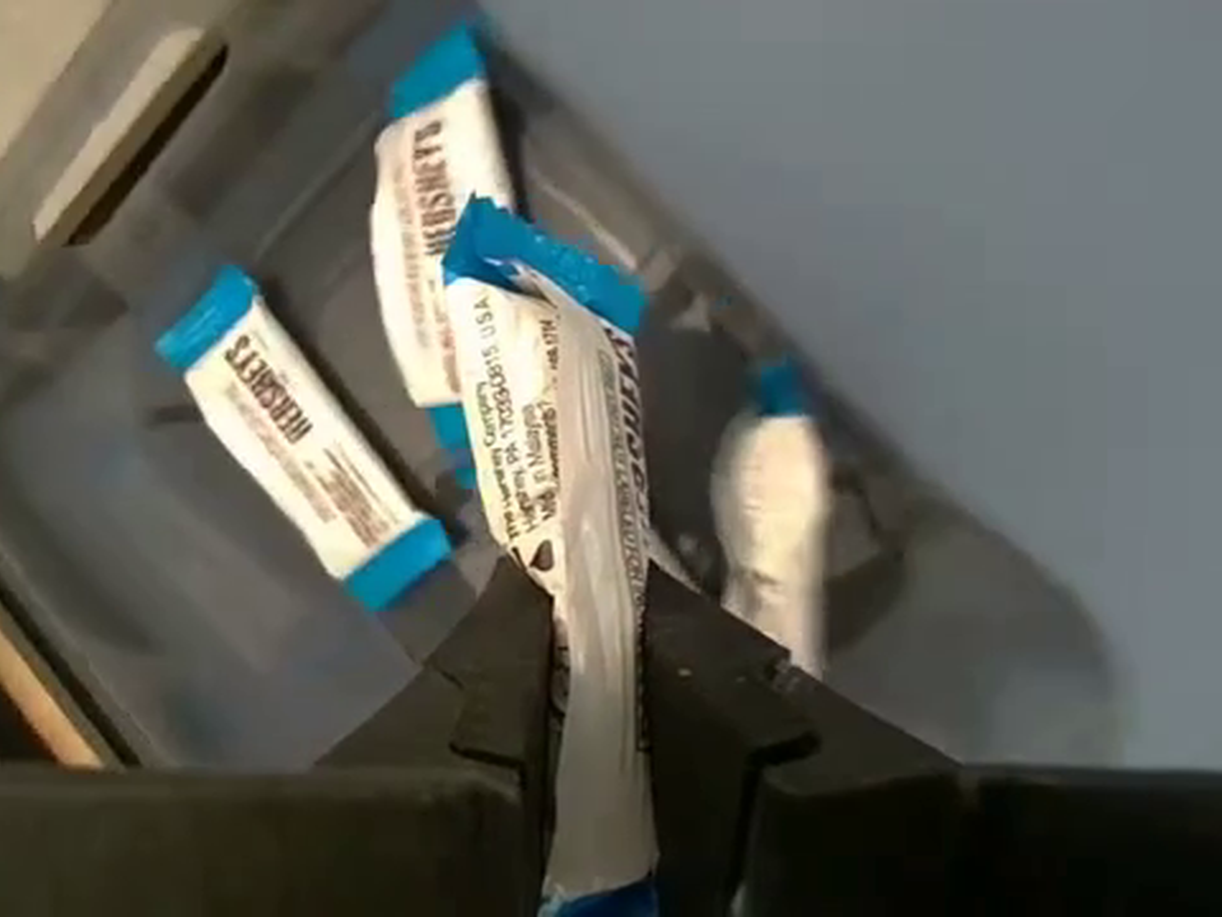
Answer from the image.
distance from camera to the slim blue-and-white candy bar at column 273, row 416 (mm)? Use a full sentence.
In camera coordinates, the slim blue-and-white candy bar at column 273, row 416 has a depth of 208 mm.
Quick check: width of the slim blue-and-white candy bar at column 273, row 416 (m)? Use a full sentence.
Measured across, the slim blue-and-white candy bar at column 273, row 416 comes to 0.030 m.
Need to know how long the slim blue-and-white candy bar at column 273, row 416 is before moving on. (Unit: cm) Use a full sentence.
The estimated length of the slim blue-and-white candy bar at column 273, row 416 is 9.0 cm.
